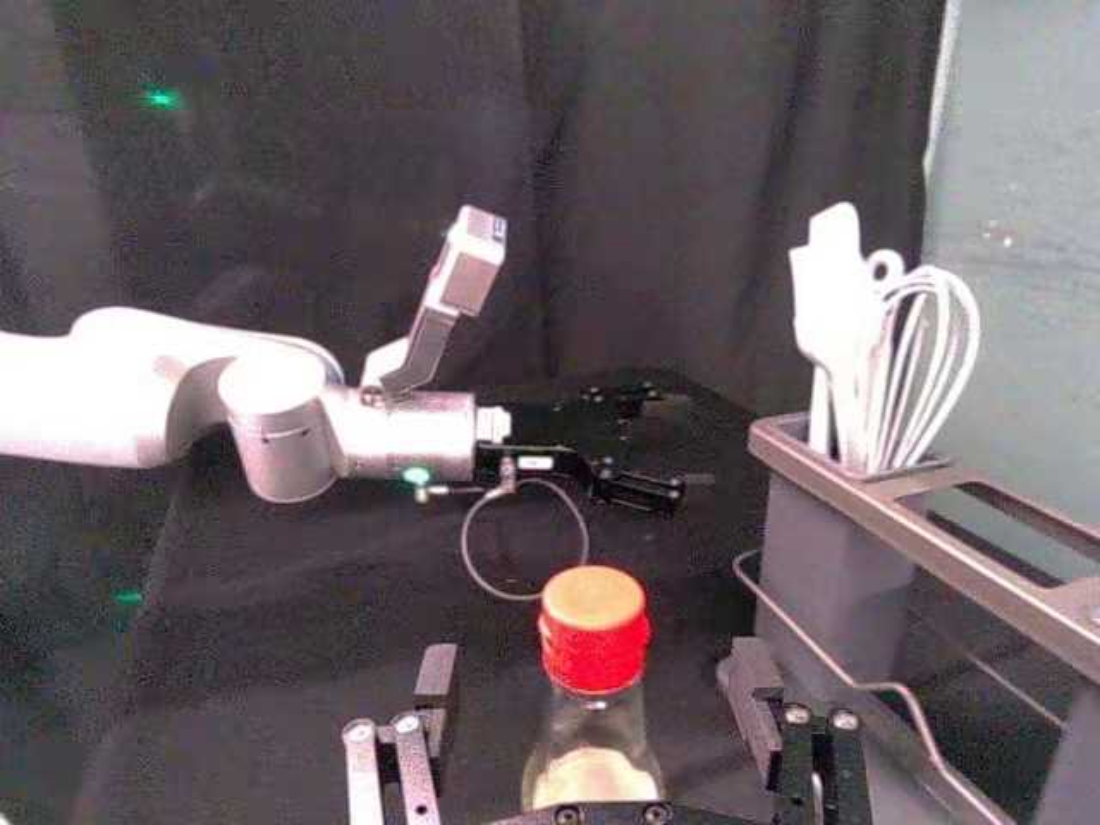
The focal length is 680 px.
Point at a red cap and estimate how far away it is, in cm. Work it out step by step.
Position in the image: (593, 626)
Endpoints: (593, 566), (593, 693)
Size in the image = 693 − 566 = 127 px
True size ≈ 3.5 cm
Depth = focal length × true size / size in the image = 680 × 3.5 / 127 = 18.7 cm
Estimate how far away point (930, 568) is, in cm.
23.5
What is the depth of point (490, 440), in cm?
42.5
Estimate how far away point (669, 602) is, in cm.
46.0
